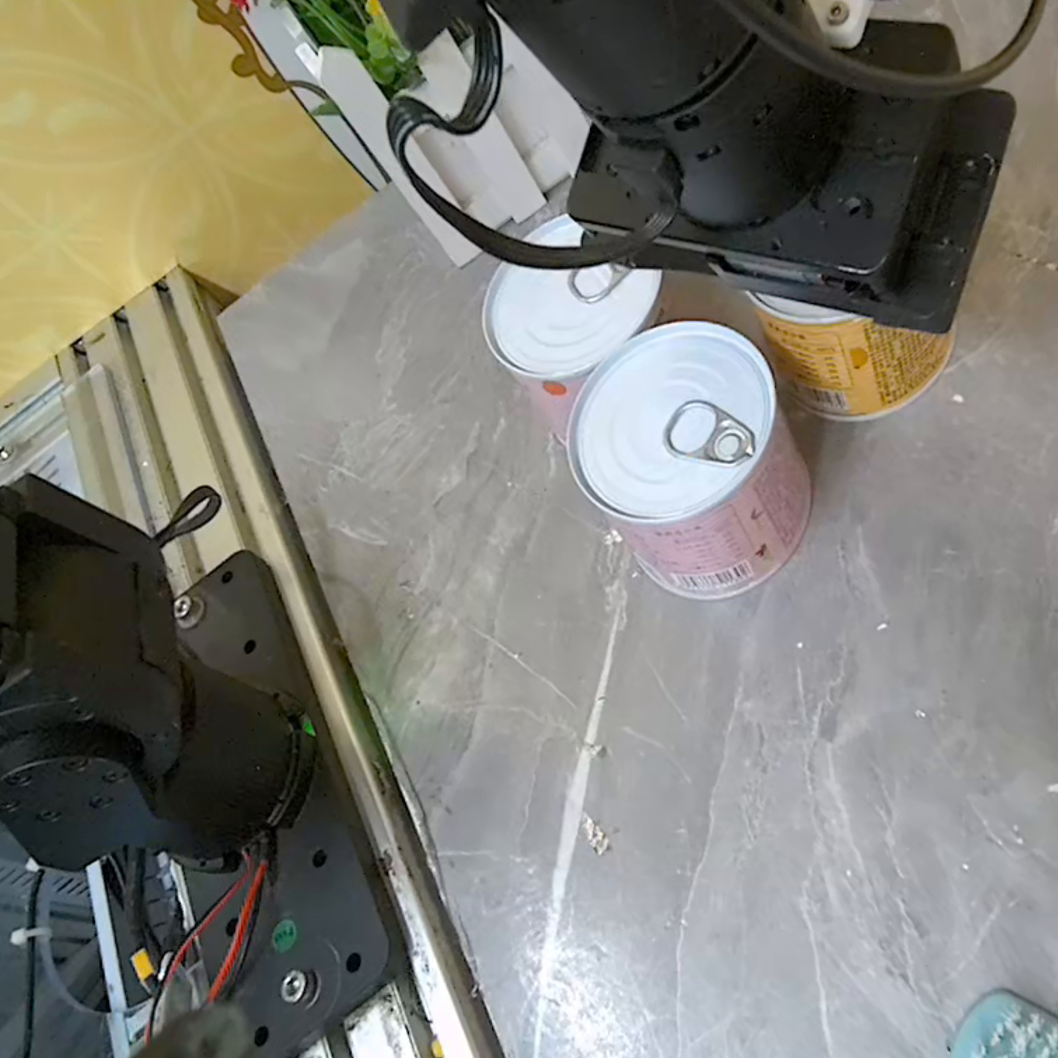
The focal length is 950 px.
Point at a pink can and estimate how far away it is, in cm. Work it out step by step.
Pixel: (683, 453)
Endpoints: (591, 499), (783, 429)
Apparent size = sqrt((783 - 591)**2 + (499 - 429)**2) = 204 px
Physical size ~ 6.8 cm
Depth = focal length * physical size / apparent size = 950 * 6.8 / 204 = 31.7 cm
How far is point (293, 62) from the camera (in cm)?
40.0
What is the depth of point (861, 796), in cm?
31.3
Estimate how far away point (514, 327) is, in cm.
36.8
